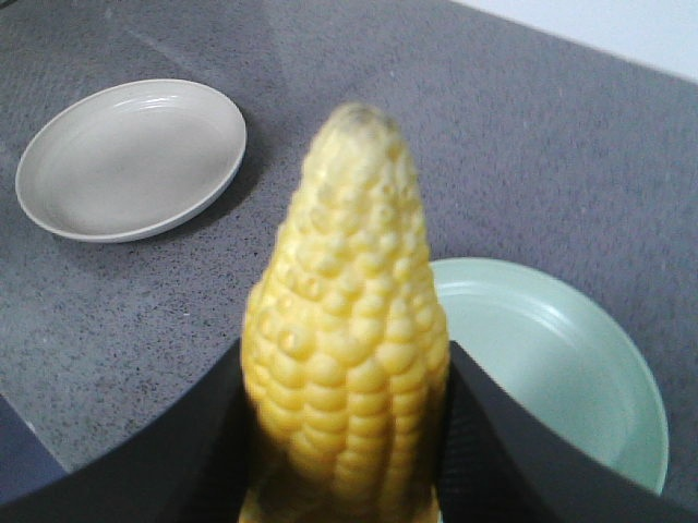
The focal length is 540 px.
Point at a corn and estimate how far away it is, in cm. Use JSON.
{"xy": [345, 335], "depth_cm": 8.5}
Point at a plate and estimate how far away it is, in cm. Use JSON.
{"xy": [551, 348], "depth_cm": 34.8}
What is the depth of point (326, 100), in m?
0.528
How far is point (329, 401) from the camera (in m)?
0.086
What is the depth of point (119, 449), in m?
0.074
